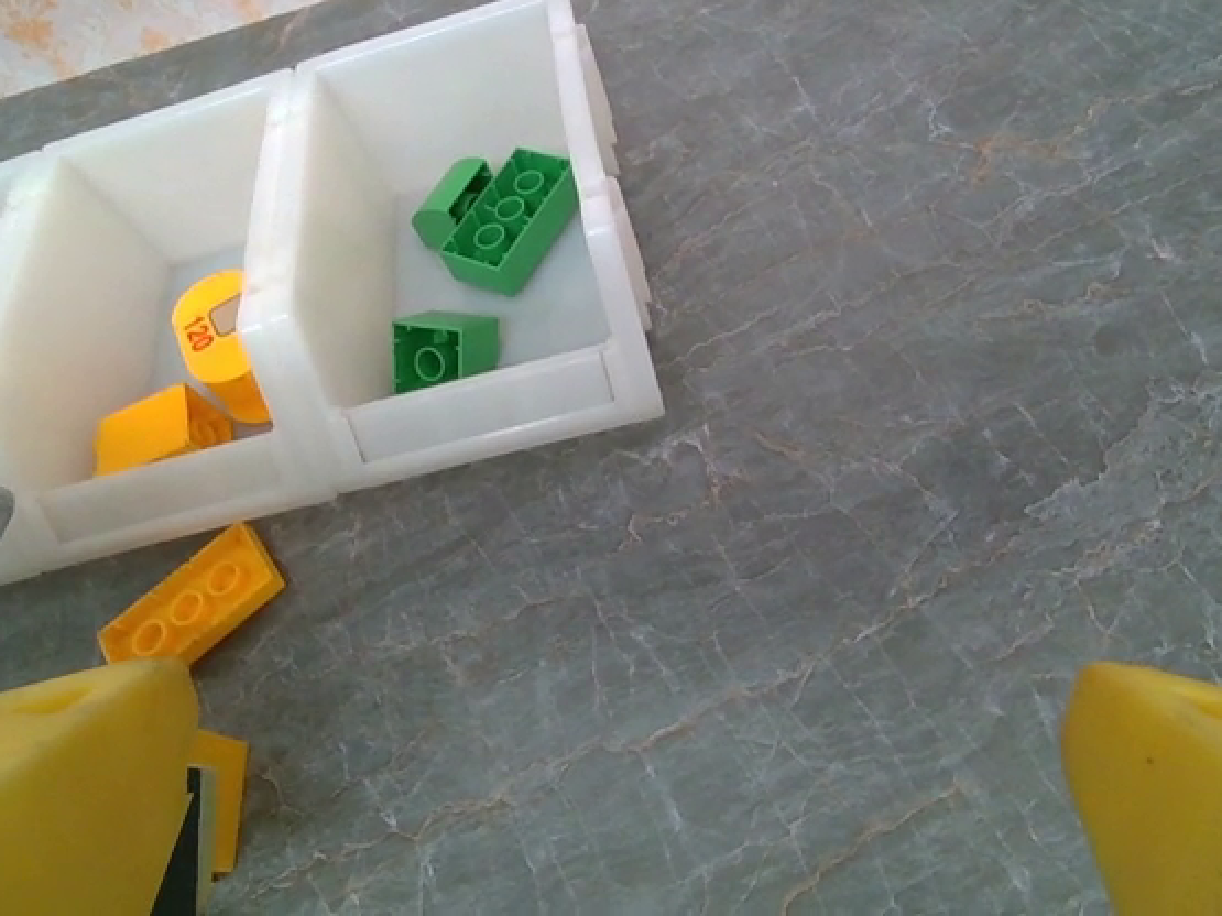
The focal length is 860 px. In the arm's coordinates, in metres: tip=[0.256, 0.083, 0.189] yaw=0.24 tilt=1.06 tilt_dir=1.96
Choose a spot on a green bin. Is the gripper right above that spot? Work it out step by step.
Green bin: at (500, 219)
Where the gripper would land: (802, 851)
Offset right in the image ≈ -0.096 m
Offset up in the image ≈ 0.236 m
Image right, in the arm's axes = (cos(yaw), sin(yaw)) = (cos(0.24), sin(0.24)) = (0.971, 0.238)
Image up, in the arm's axes = (-sin(yaw), cos(yaw)) = (-0.238, 0.971)
Move = offset right × image right + offset up × image up = -0.096 × (0.971, 0.238) + 0.236 × (-0.238, 0.971) = (-0.149, 0.206) m
New position = tip + move = (0.256, 0.083) + (-0.149, 0.206) = (0.107, 0.289) m
Length of the move = √((-0.149)² + 0.206²) = 0.254 m
Lined up (within 0.02 m)? 0.254 ≥ 0.02, so no
